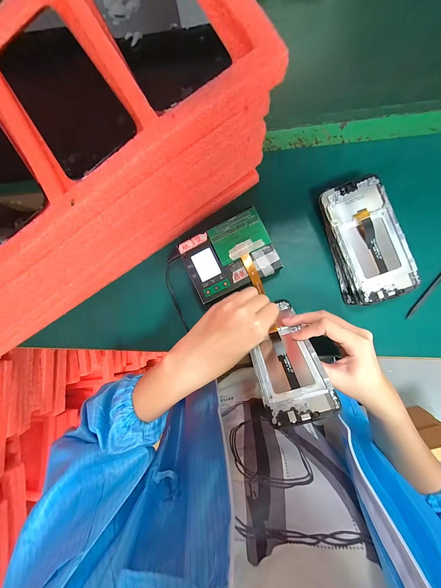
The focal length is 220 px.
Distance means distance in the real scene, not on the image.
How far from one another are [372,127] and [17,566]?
2.129 ft

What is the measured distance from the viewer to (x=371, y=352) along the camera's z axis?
24.1 centimetres

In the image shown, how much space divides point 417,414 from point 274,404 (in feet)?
3.426

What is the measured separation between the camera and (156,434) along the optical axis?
0.267m

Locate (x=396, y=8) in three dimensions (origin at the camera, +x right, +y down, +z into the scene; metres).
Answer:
(0.447, -0.724, 0.556)

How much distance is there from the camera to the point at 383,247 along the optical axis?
0.929 ft

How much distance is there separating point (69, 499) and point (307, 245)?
1.390 ft

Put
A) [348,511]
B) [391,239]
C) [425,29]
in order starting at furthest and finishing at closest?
[425,29] > [391,239] > [348,511]

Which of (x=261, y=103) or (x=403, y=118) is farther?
(x=403, y=118)

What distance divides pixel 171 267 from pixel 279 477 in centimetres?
30.2

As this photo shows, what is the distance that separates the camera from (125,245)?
293mm

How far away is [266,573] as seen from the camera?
17.3 cm

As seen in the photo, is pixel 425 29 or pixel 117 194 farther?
pixel 425 29

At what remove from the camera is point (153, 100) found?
0.179 metres

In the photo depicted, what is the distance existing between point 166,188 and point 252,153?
0.127 metres

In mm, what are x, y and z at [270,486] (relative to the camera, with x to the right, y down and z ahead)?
(52, 199, 226)

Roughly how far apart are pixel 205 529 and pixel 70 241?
0.295m

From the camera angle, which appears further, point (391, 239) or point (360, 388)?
point (391, 239)

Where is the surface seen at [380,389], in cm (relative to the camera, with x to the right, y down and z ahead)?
(18.0, 10.8, 24.7)

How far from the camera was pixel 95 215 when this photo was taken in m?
0.206

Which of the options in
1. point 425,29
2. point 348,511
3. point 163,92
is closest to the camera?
point 163,92

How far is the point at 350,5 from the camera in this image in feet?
2.013

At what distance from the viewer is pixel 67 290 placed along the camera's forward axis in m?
0.312
